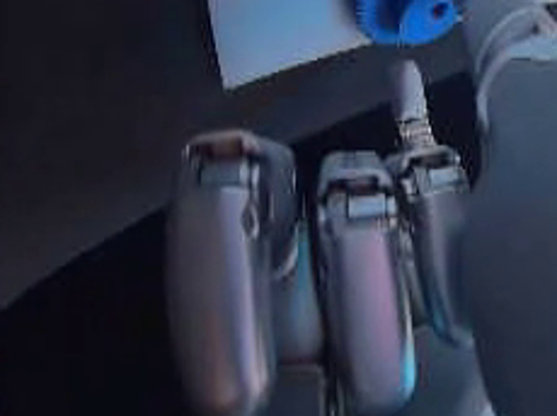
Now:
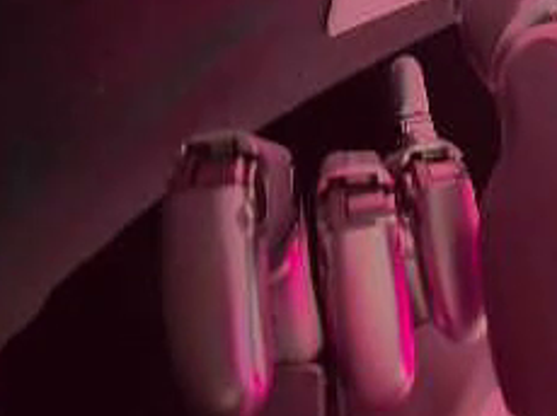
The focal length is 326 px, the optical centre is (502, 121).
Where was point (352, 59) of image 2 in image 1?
[294, 121]
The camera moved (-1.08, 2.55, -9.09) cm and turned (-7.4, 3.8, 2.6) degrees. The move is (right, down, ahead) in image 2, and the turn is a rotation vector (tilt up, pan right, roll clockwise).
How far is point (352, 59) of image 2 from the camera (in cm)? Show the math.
In image 1: (294, 121)
Lens distortion: too large to triangulate
Estimated depth: about 25.4 cm
